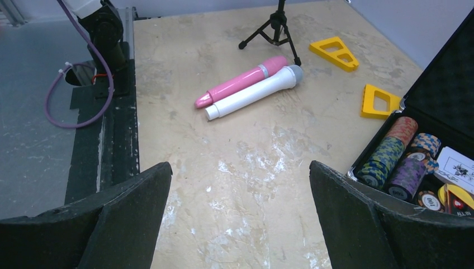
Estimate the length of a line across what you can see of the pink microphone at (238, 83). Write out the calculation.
Physical size ≈ 23.3 cm
Edge pixels: (195, 106), (286, 58)
Size in the image = sqrt((286 - 195)^2 + (106 - 58)^2) = 103 px
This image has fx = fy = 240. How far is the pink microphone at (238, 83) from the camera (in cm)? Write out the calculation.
Distance = focal length * physical size / size in the image = 240 * 23.3 / 103 = 54.3 cm
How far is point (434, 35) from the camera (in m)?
0.598
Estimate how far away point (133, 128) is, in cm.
46.9
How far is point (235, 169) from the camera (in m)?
0.425
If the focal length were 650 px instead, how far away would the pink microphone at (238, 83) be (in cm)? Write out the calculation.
Distance = focal length * physical size / size in the image = 650 * 23.3 / 103 = 147.0 cm
